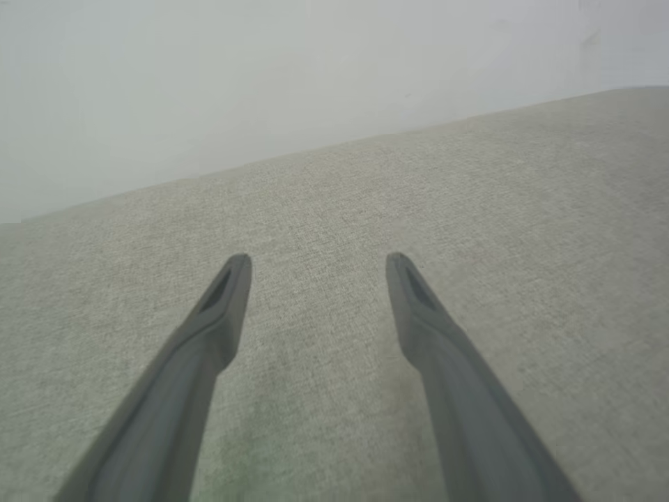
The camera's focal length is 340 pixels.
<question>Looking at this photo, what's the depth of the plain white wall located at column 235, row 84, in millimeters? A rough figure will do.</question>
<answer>454</answer>
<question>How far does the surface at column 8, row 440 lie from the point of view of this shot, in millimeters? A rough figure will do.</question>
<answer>124</answer>
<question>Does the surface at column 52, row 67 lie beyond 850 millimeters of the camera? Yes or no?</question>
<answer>No.</answer>
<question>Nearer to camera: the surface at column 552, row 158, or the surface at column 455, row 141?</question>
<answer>surface at column 552, row 158</answer>
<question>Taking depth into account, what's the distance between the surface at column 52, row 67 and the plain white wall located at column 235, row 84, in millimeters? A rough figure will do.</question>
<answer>212</answer>
